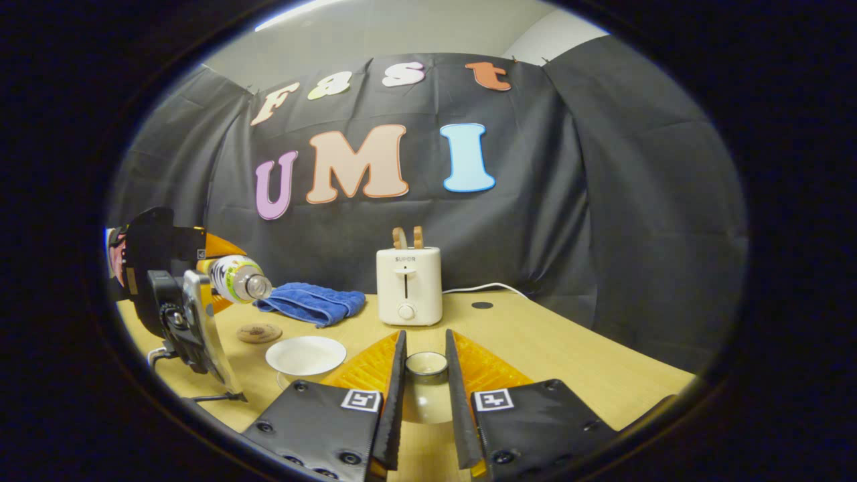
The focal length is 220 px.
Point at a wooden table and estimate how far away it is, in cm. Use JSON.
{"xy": [549, 341], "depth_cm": 29.6}
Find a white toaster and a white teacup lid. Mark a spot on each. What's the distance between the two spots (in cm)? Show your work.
White toaster: pixel (408, 284), depth ≈ 42.0 cm
White teacup lid: pixel (426, 369), depth ≈ 11.1 cm
Offset across the image ≈ 4.1 cm
Depth offset = 42.0 - 11.1 = 30.9 cm
Straight-line distance = sqrt(offset across the image^2 + depth offset^2) = sqrt(4.1^2 + 30.9^2) = 31.2 cm
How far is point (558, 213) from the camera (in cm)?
64.0
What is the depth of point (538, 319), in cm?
41.1
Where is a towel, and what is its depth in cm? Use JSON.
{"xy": [311, 302], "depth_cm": 43.7}
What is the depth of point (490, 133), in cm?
72.4
